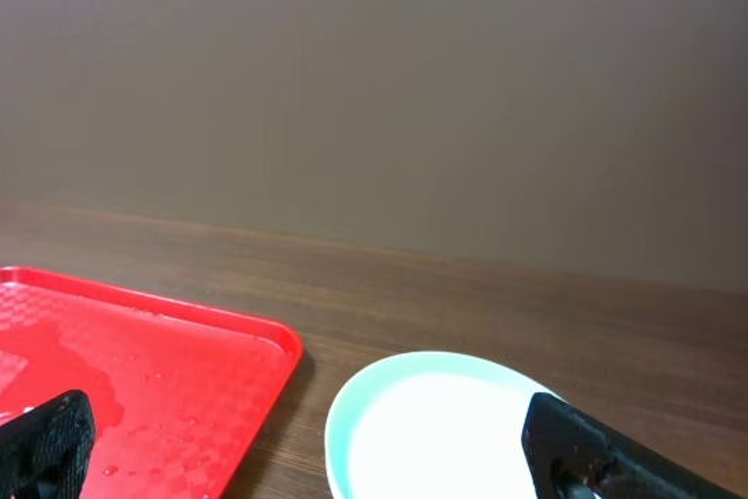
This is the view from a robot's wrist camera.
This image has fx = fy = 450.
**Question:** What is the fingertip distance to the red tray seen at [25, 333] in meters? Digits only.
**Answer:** 0.439

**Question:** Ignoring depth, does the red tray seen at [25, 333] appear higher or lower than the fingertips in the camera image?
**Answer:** higher

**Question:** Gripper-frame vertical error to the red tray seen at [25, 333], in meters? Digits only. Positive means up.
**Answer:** -0.184

